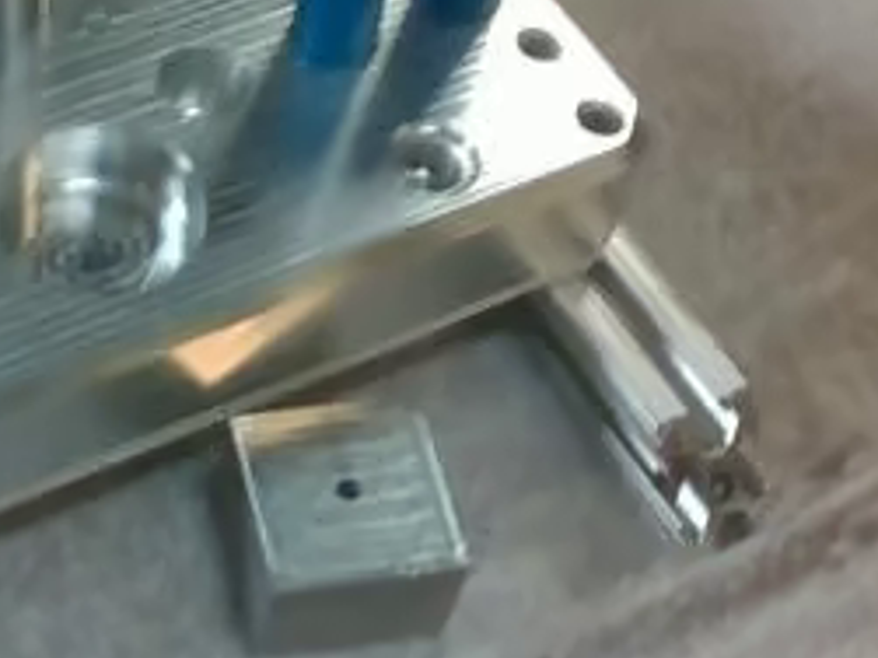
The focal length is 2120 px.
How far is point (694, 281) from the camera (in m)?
0.48
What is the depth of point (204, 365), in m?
0.40
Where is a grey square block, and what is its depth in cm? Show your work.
Position in the image: (351, 554)
Opposite edges: (329, 407), (360, 643)
Span in the image = √((360 − 329)² + (643 − 407)²) = 238 px
Physical span ≈ 4.6 cm
Distance = focal length × physical span ÷ span in the image = 2120 × 4.6 ÷ 238 = 41.0 cm
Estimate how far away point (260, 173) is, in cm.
40.9
